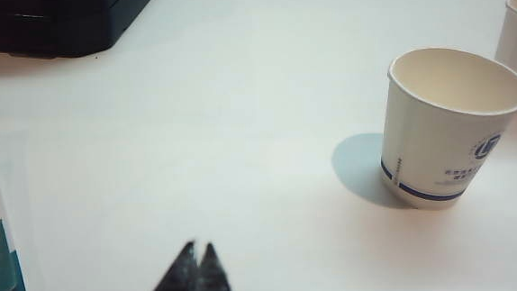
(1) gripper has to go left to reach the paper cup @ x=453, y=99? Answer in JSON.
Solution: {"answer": false}
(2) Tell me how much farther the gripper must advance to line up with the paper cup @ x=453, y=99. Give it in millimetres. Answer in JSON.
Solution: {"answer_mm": 177}
